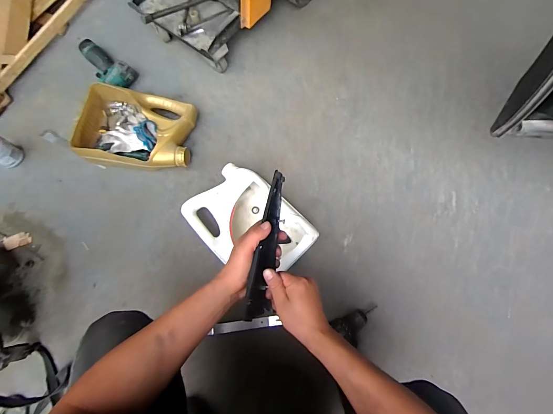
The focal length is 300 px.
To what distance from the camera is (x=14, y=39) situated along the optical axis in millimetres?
911

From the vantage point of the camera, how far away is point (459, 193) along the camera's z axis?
844 millimetres

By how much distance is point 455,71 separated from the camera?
956 mm

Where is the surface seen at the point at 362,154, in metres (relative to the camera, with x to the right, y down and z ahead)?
(0.247, -0.151, 0.865)

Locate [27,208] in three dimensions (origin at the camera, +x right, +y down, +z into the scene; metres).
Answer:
(-0.681, 0.003, 0.827)

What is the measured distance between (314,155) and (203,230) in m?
0.375

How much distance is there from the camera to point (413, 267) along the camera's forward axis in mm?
782

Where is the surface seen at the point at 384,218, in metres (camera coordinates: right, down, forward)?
(0.292, 0.032, 0.815)

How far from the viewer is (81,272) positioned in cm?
78.3

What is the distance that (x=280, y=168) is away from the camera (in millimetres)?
854

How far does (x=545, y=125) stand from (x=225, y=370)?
764 mm

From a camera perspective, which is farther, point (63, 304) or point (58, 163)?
point (58, 163)

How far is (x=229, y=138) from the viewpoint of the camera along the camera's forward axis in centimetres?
88.0

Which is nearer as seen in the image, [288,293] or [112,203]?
[288,293]

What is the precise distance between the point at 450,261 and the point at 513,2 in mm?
843

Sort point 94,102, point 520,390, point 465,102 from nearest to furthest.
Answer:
point 520,390 → point 94,102 → point 465,102

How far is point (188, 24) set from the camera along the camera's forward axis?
0.871m

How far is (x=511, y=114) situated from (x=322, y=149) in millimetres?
489

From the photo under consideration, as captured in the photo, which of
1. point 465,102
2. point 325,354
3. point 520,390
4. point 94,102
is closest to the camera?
point 325,354

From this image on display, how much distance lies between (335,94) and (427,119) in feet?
0.923

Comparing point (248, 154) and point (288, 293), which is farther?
point (248, 154)

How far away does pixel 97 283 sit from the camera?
0.776 meters

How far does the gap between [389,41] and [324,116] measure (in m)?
0.357
